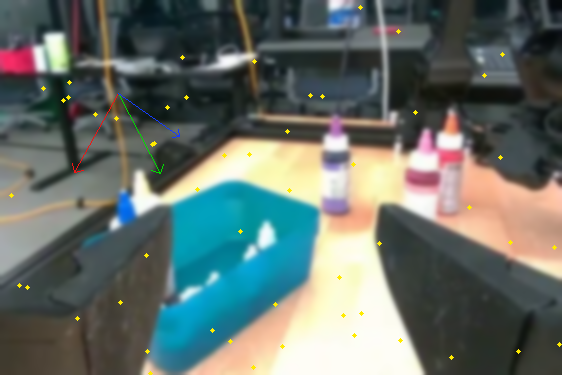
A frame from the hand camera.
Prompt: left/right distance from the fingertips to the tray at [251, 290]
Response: left by 0.3cm

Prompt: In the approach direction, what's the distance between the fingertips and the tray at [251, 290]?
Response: 17.2cm

